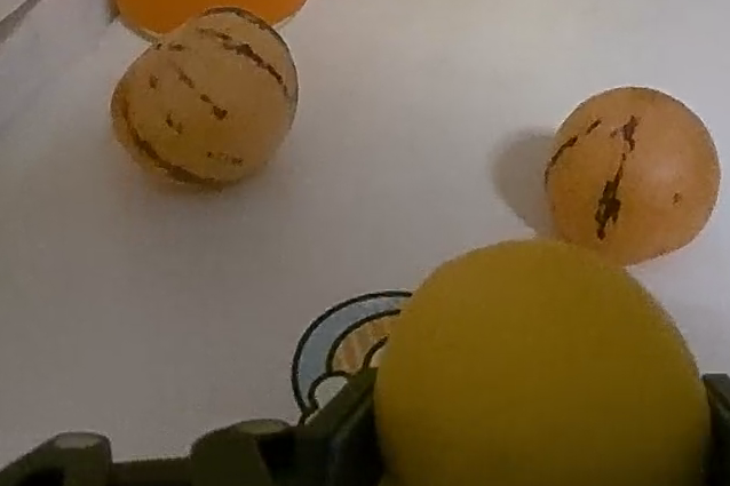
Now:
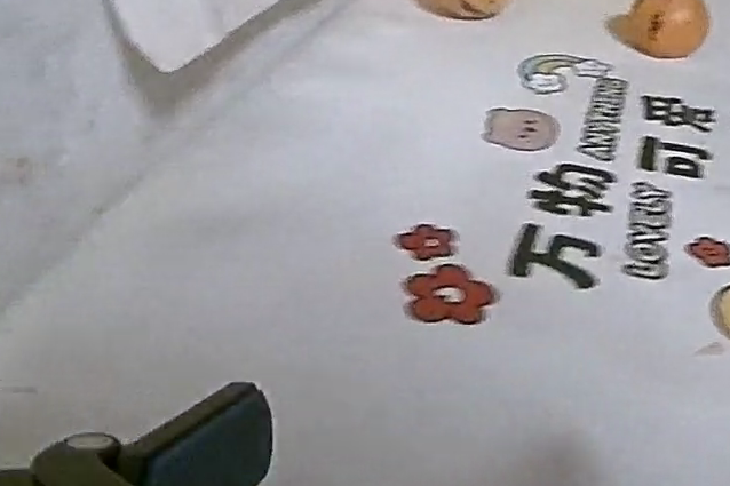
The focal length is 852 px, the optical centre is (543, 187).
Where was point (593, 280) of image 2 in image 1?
out of view
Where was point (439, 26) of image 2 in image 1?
[139, 223]
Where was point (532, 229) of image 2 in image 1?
out of view
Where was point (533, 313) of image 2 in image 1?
out of view
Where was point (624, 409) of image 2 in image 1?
out of view
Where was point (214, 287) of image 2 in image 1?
out of view
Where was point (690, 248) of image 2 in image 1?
out of view
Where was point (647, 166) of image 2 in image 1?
out of view
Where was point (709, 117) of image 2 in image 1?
out of view
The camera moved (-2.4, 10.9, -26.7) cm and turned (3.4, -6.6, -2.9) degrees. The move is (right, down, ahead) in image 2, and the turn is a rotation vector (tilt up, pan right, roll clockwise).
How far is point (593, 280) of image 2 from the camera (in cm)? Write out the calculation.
Same point in image 1: out of view, so can't triangulate
Depth by eye ≈ 30.3 cm
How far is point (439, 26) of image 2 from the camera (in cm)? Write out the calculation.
Same point in image 1: (139, 223)
Lens distortion: too large to triangulate
Depth by eye ≈ 48.0 cm
